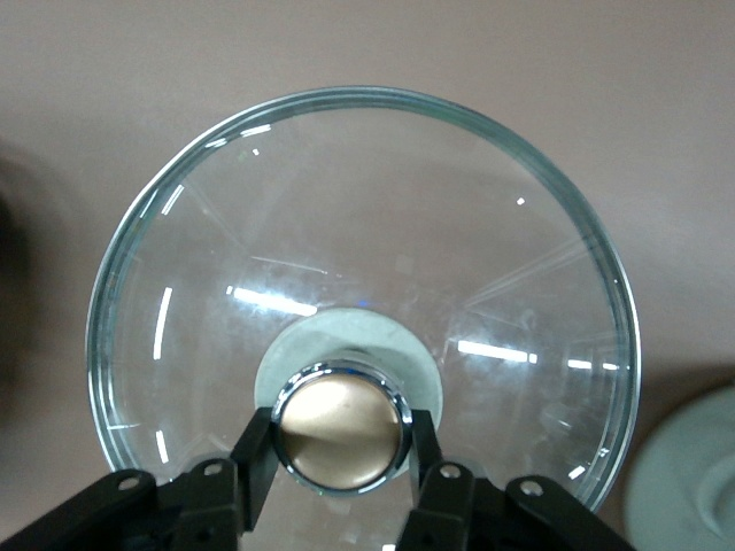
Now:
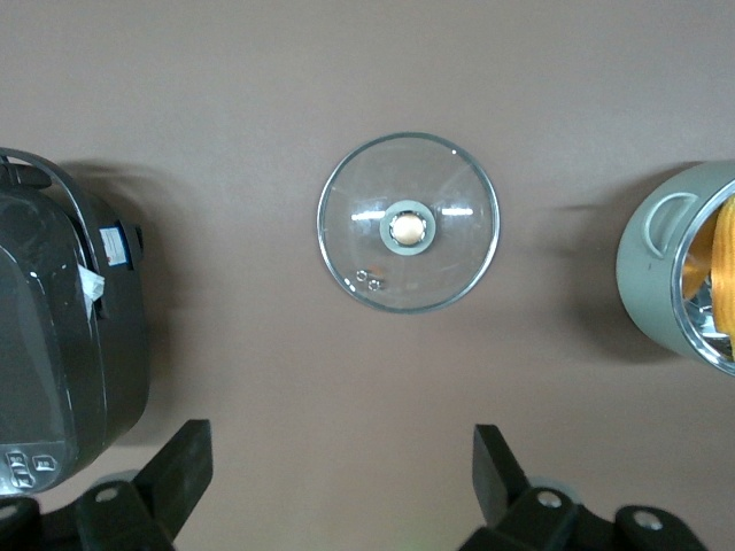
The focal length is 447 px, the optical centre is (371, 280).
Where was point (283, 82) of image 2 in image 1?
[246, 86]
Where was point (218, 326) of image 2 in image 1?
[82, 390]
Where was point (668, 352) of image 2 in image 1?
out of view
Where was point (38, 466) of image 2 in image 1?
out of view
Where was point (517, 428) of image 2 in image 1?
out of view
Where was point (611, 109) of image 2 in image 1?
[698, 259]
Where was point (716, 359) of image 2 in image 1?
out of view
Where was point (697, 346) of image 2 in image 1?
out of view
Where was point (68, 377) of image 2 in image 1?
out of view
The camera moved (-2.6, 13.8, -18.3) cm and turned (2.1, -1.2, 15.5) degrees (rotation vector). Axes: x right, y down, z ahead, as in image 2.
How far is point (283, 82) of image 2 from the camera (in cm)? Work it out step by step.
Match in image 1: (246, 86)
Lens distortion: small
Without the rotation = (246, 86) rotated by (-2.1, 1.2, -15.5) degrees = (213, 144)
Disparity in x = 213 - 283 = -70 px
Pixels from centre = 213 - 371 = -158 px
Depth = (focal length * move right - pixels from centre * move ahead) / disparity = (447 * (-2.6) - (-158) * (-18.3)) / (-70) = (-1162.2 - 2891.4) / (-70) = -4053.6 / (-70) = 57.9 cm
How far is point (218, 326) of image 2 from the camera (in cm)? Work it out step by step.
Match in image 1: (82, 390)
Lens distortion: small
Without the rotation = (82, 390) rotated by (-2.1, 1.2, -15.5) degrees = (133, 478)
Disparity in y = 478 - 326 = 152 px
Pixels from centre = 478 - 280 = 198 px
Depth = (focal length * move down - pixels from centre * move ahead) / disparity = (447 * 13.8 - 198 * (-18.3)) / 152 = (6168.6 - (-3623.4)) / 152 = 9792 / 152 = 64.4 cm
